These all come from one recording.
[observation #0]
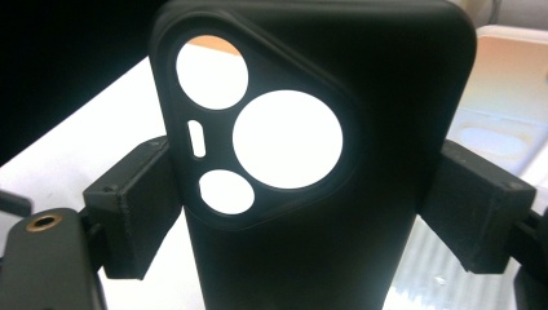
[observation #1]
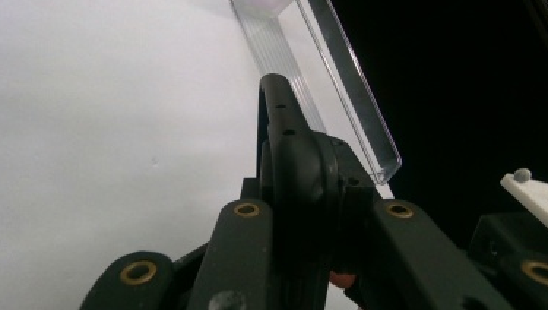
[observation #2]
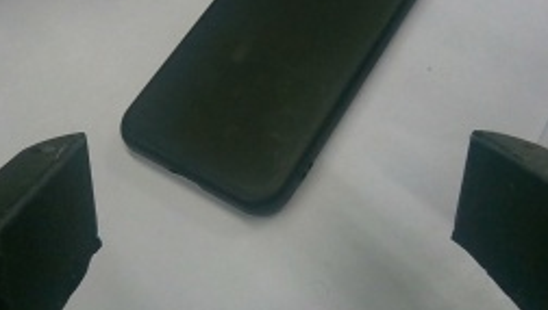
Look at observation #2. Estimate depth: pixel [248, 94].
174 millimetres.
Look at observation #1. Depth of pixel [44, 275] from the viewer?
142 millimetres.
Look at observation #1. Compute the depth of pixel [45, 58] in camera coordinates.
176 millimetres.
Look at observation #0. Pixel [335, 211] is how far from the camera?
87 millimetres.
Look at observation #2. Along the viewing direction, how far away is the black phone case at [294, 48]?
179 millimetres.
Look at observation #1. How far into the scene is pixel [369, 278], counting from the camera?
78 millimetres.
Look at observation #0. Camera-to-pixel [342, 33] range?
67 millimetres.
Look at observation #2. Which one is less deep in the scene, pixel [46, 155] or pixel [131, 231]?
Pixel [46, 155].
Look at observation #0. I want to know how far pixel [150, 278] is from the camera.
290 millimetres.
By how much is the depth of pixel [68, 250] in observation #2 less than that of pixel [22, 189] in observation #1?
61 millimetres.
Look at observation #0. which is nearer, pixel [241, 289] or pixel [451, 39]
Pixel [451, 39].
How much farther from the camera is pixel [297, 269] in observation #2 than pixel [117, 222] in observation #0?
79 millimetres.
